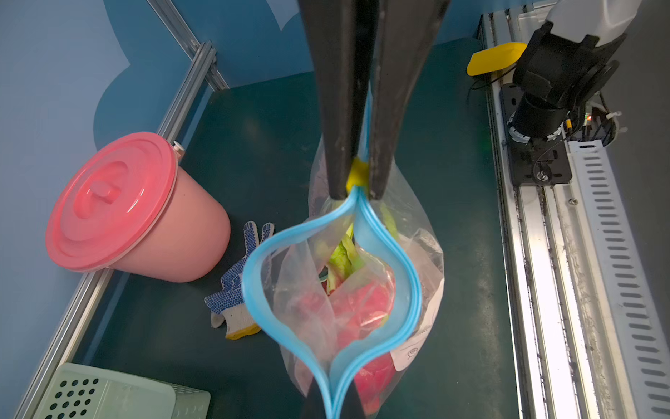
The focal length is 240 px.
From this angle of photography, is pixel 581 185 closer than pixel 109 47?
Yes

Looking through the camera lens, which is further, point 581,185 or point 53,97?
point 53,97

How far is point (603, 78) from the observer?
262mm

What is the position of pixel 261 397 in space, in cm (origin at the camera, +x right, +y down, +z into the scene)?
(-10.7, 25.6, 33.4)

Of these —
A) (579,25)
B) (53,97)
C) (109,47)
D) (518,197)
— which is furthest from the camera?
(109,47)

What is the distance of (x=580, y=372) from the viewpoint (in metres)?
0.27

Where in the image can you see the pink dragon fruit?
[365,301]

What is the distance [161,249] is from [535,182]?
1.762 feet

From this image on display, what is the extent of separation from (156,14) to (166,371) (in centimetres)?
73.9

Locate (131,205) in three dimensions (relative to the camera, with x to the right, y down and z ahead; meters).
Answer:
(-0.259, -0.005, 0.299)

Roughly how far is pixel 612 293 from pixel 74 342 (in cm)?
79.9

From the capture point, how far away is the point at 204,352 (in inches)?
15.11

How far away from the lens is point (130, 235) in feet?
0.94

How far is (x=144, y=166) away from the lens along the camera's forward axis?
322 mm

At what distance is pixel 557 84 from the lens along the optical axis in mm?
282

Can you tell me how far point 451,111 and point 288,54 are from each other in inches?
17.64

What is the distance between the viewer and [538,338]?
28.7 cm

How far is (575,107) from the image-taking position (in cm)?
30.1
